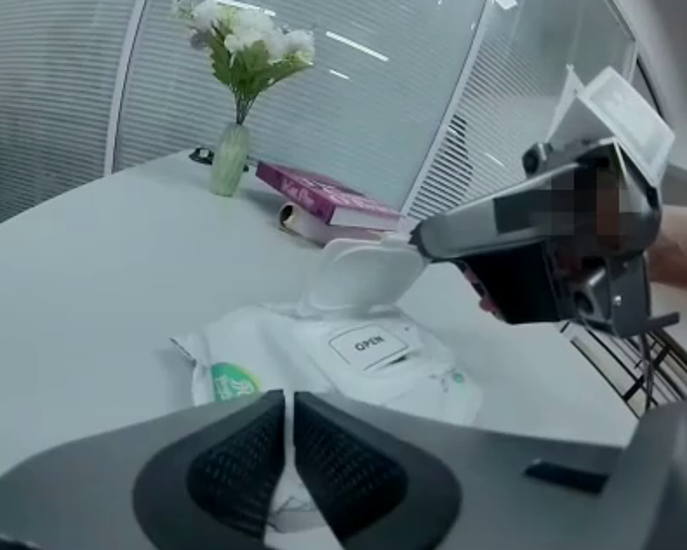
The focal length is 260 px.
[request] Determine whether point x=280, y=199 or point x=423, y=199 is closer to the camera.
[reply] Point x=280, y=199.
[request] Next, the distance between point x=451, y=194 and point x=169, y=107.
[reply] 42.7 inches.
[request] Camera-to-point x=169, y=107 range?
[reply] 24.9 inches.
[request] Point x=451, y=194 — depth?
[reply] 40.8 inches.
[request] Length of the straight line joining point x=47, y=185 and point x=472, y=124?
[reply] 66.4 inches.
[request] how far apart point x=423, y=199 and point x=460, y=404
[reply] 38.7 inches.
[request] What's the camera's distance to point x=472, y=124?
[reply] 35.6 inches.
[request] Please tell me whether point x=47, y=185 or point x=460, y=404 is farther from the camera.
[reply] Point x=47, y=185.
